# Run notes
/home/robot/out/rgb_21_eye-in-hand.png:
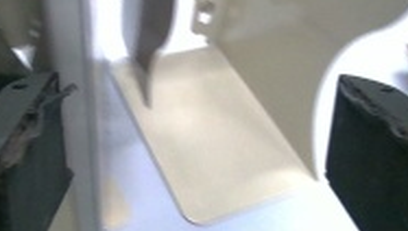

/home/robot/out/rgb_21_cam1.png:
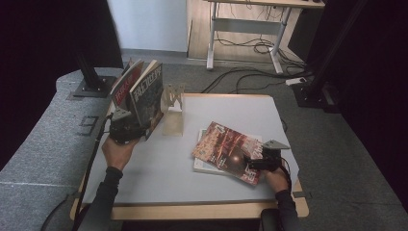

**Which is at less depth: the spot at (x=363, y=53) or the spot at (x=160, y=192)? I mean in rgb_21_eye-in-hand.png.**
the spot at (x=160, y=192)

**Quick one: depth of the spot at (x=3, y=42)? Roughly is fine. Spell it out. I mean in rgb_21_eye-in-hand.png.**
twenty-seven centimetres

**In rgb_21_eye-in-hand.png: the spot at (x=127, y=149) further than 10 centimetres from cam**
yep

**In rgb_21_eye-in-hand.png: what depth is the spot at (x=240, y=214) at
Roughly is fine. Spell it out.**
twenty-six centimetres

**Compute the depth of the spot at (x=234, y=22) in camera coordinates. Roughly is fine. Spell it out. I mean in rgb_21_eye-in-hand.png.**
thirty-three centimetres

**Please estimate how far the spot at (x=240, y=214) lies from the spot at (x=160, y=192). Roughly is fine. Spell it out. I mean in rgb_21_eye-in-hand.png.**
five centimetres

